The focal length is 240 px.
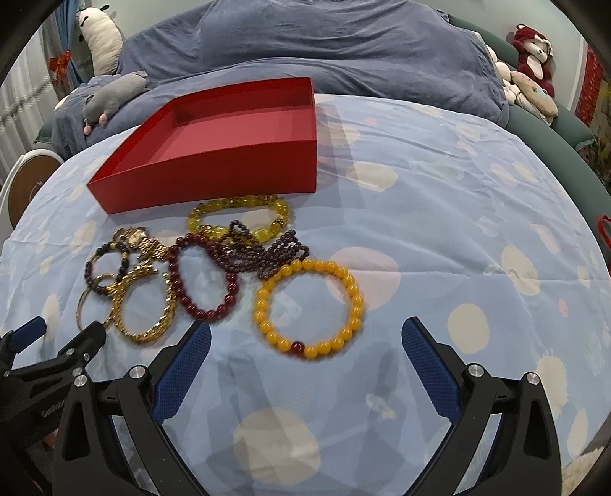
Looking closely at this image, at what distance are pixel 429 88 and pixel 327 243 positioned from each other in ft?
3.020

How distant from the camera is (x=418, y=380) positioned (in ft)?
0.350

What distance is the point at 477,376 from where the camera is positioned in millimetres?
58

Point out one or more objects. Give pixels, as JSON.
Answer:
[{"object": "orange bead bracelet", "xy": [310, 303]}, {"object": "blue blanket", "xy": [343, 49]}]

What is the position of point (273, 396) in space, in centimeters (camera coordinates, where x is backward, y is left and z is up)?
(-10.8, 1.7, -7.3)

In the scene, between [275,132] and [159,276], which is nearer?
[159,276]

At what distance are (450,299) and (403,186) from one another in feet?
0.370

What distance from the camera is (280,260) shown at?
0.152m

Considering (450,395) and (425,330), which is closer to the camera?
(450,395)

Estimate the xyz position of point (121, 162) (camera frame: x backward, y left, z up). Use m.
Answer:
(-0.209, 0.230, 0.116)

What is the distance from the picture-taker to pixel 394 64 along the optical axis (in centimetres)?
73.5

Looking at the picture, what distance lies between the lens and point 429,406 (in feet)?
0.319

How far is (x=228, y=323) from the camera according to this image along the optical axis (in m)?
0.132

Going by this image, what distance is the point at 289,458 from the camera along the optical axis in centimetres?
8.7

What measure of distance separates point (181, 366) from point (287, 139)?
25.3cm

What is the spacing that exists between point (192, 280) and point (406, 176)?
0.681ft

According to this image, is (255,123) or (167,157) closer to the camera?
(167,157)

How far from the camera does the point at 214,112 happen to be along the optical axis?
0.322 meters
